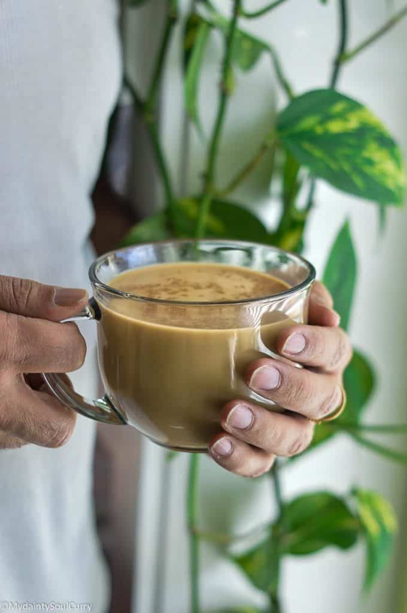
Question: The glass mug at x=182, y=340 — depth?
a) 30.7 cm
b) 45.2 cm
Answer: b

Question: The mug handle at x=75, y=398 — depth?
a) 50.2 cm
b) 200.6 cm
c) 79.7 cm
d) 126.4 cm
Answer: a

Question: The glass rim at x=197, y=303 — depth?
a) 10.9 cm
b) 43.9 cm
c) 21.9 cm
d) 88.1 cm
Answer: b

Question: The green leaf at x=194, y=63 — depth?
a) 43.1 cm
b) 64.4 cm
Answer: b

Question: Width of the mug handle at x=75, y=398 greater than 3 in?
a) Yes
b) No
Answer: b

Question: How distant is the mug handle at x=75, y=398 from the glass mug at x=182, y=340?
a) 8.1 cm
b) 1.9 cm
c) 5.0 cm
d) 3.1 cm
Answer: a

